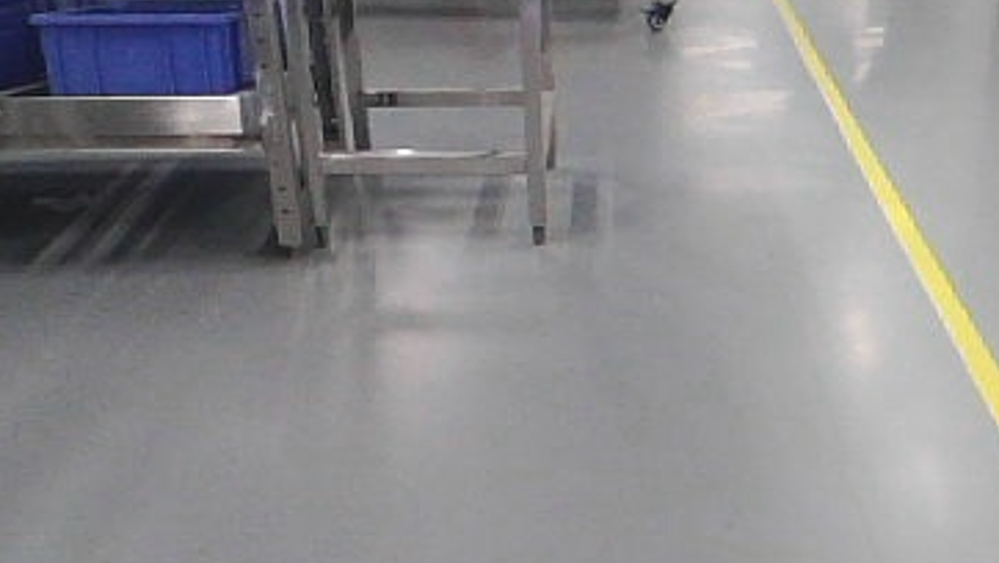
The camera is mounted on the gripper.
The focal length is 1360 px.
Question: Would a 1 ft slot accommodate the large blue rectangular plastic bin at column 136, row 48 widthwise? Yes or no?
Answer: Yes.

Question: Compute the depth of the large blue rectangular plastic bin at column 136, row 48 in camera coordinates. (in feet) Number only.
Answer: 8

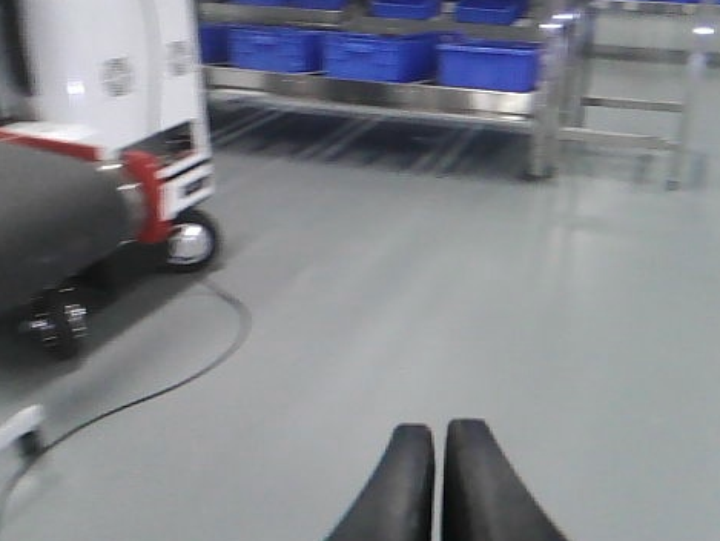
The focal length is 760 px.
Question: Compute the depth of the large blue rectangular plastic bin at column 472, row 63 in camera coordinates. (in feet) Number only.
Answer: 9

